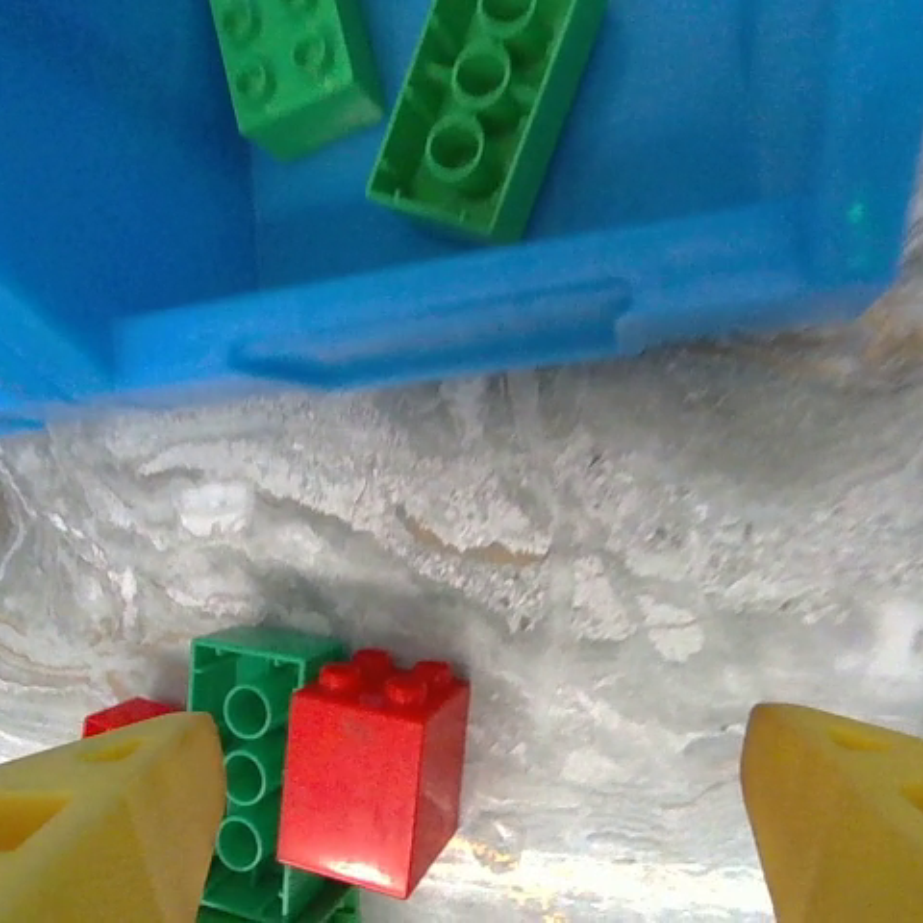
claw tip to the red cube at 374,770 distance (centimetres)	7.4
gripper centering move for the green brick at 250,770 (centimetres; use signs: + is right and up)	-5.5, -7.3
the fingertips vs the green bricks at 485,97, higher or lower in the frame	lower
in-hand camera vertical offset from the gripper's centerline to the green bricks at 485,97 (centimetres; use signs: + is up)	7.4
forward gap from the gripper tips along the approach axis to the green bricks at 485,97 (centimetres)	10.5
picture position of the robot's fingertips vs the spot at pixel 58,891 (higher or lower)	higher
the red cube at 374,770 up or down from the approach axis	down
